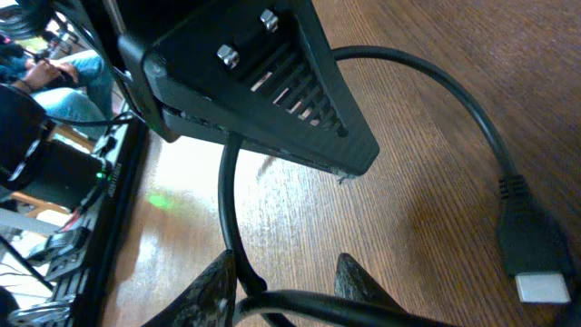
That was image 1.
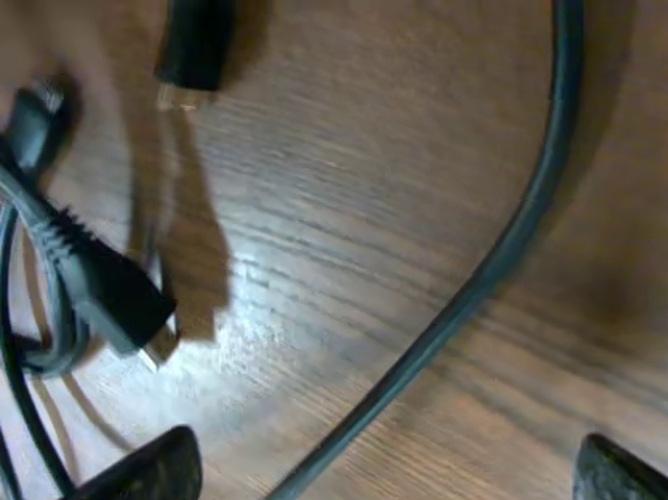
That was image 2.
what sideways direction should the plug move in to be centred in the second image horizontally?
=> Right.
